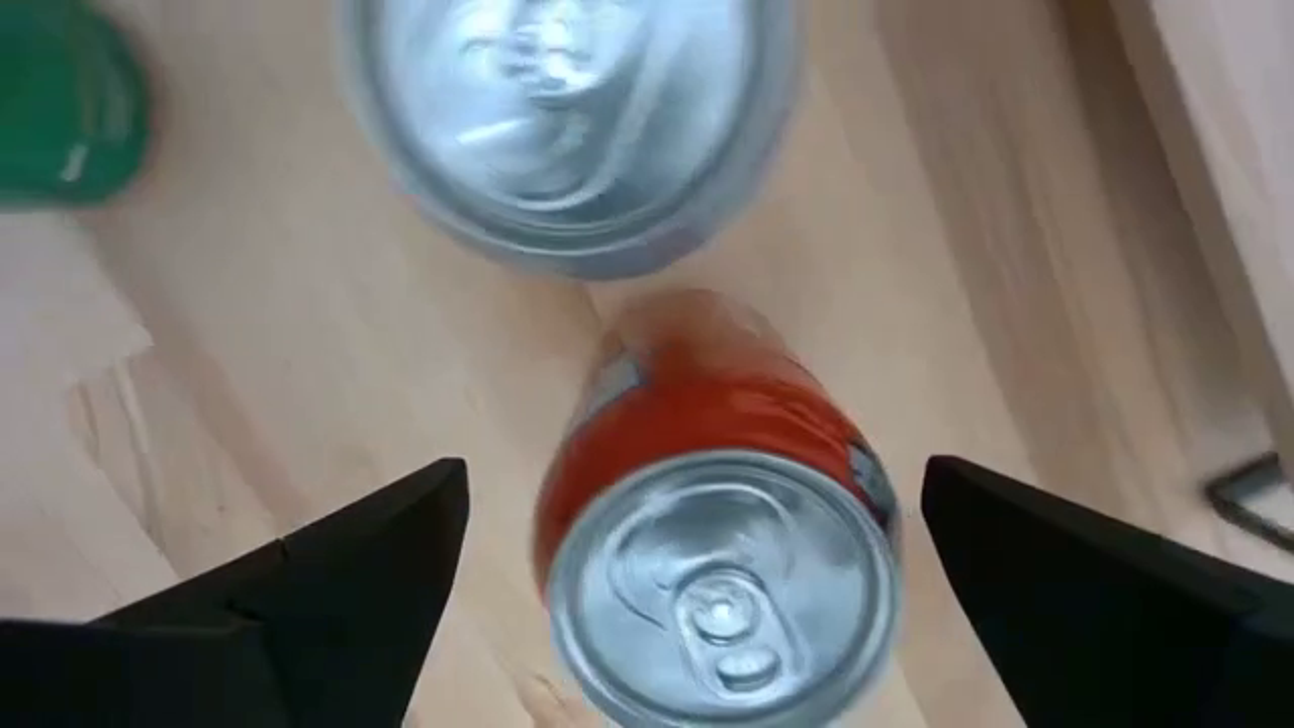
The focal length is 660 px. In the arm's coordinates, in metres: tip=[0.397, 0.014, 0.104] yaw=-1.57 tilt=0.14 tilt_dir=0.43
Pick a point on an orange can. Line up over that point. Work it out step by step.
Orange can: pixel (722, 544)
Where the gripper would land: (707, 480)
Offset right in the picture: about 0.002 m
Offset up in the picture: about -0.003 m
Picture right, in the arm's axes = (cos(yaw), sin(yaw)) = (cos(-1.57), sin(-1.57)) = (0.001, -1.000)
Picture up, in the arm's axes = (-sin(yaw), cos(yaw)) = (1.000, 0.001)
Move = offset right * picture right + offset up * picture up = 0.002 * (0.001, -1.000) + (-0.003) * (1.000, 0.001) = (-0.003, -0.002) m
Goal = tip + move = (0.397, 0.014) + (-0.003, -0.002) = (0.394, 0.012) m
Length of the move = sqrt((-0.003)^2 + (-0.002)^2) = 0.004 m
Lined up before moving (within 0.02 m)? 0.004 < 0.02, so yes
